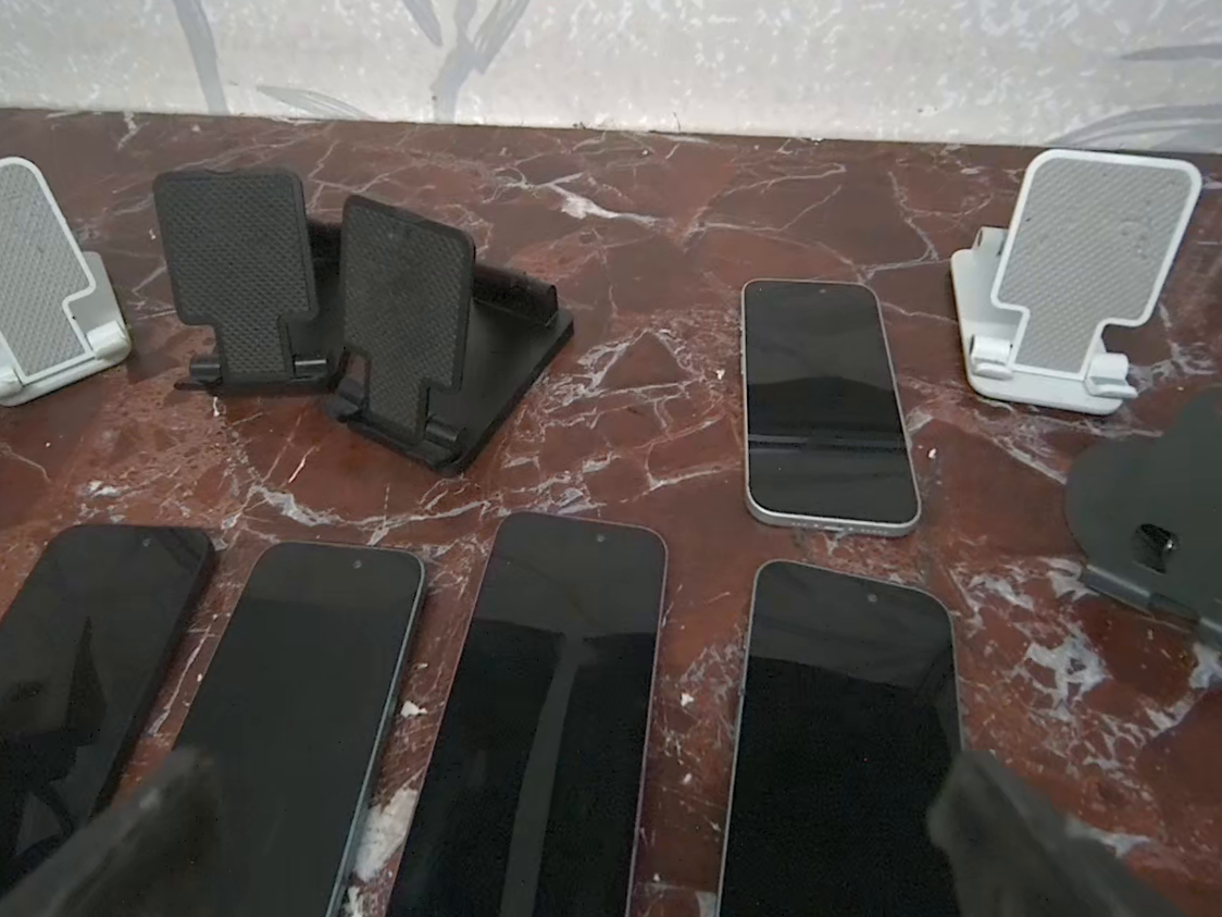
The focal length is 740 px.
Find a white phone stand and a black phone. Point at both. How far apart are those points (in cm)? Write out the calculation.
White phone stand: pixel (1059, 274), depth ~ 33.2 cm
Black phone: pixel (508, 900), depth ~ 21.9 cm
Offset across the image ~ 30.4 cm
Depth offset = 33.2 - 21.9 = 11.3 cm
Total distance = sqrt(offset across the image**2 + depth offset**2) = sqrt(30.4**2 + 11.3**2) = 32.4 cm
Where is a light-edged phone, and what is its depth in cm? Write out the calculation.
Pixel: (827, 447)
Edges: (745, 411), (899, 404)
Size in pixels = sqrt((899 - 745)**2 + (411 - 404)**2) = 154 px
Actual size ~ 7.2 cm
Depth = focal length * actual size / size in pixels = 740 * 7.2 / 154 = 34.6 cm
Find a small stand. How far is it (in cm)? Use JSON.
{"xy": [1219, 519], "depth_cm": 25.7}
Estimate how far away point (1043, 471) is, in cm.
32.5
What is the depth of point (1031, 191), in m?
0.32
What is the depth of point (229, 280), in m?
0.35
